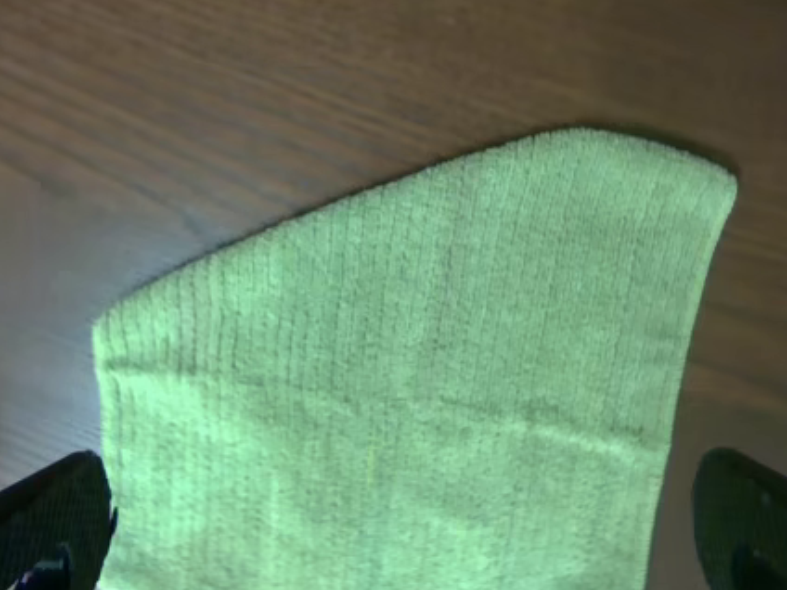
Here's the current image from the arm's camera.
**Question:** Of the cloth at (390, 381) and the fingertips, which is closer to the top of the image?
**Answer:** the cloth at (390, 381)

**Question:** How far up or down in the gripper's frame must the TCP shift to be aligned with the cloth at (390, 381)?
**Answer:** 11.2 cm down

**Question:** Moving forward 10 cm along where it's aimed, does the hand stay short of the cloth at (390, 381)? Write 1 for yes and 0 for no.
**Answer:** 1

